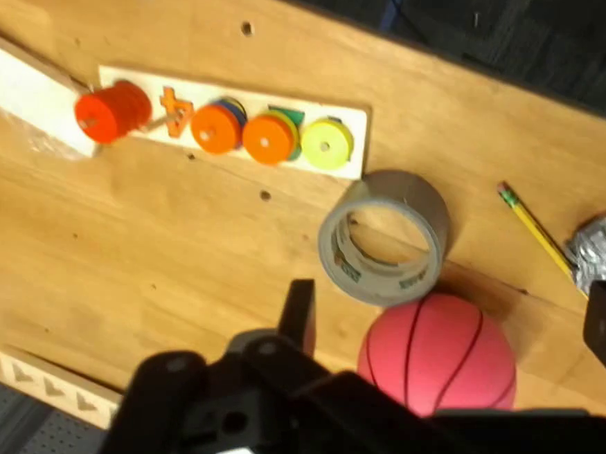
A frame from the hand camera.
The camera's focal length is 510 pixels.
<question>If I'm looking through this camera, how far away is the spot at column 97, row 84? Use mm. No need to be exact. Leave out the unit.</question>
<answer>429</answer>
<question>The spot at column 175, row 206 and the spot at column 454, row 338: which is further from the camera?</question>
<answer>spot at column 175, row 206</answer>
<question>I want to know how far the spot at column 30, row 104 is from the camera. Use mm. No need to be exact. Leave out the unit.</question>
<answer>436</answer>
<question>What's the straight distance from the spot at column 97, row 84 over to the spot at column 375, row 118? Use mm. No need to be exact. Leave out the unit.</question>
<answer>230</answer>
<question>Straight-line distance, the spot at column 30, row 104 to the spot at column 139, row 139? Use mm. No need to be exact. Leave out the unit.</question>
<answer>86</answer>
